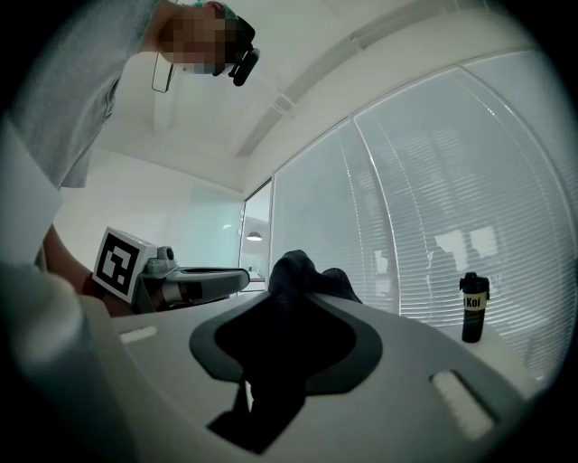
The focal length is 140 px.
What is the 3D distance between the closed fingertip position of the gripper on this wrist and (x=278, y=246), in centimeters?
119.6

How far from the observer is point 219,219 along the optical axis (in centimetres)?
193.6

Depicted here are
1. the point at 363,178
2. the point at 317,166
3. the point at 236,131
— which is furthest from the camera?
the point at 236,131

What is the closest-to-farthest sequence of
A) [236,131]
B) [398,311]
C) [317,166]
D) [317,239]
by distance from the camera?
[398,311] → [317,239] → [317,166] → [236,131]

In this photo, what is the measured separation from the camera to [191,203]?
5.597ft

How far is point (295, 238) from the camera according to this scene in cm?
114.6

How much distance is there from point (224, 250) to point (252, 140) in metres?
1.957

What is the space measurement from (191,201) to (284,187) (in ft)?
4.600

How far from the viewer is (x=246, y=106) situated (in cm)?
162.8

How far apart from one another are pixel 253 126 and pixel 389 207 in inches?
93.44

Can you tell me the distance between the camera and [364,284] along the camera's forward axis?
0.661 meters

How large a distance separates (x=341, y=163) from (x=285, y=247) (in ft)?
2.751

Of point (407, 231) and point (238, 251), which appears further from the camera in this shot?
point (238, 251)

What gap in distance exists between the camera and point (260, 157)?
81.34 inches

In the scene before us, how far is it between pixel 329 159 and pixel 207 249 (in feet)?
6.054

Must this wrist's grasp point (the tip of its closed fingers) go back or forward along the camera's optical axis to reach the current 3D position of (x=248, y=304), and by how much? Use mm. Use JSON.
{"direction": "back", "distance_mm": 28}

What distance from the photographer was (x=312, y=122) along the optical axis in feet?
4.217

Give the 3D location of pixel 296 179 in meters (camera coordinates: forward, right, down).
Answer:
(1.308, 0.066, -0.479)

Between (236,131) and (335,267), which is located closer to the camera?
(335,267)

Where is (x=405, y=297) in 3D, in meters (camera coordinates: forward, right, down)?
(0.489, 0.548, 0.328)

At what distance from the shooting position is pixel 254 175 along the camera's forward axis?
2.092 metres

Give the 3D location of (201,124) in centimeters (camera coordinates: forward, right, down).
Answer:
(174.5, -149.8, -175.8)

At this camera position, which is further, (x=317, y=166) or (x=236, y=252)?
(x=236, y=252)

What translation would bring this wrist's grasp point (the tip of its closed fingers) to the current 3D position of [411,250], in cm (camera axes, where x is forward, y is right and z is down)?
(41.9, 59.1, 5.4)

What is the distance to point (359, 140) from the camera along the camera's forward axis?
851mm

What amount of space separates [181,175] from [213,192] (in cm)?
56.3

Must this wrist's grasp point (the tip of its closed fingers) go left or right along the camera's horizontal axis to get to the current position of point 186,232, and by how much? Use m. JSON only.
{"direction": "left", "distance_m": 1.390}
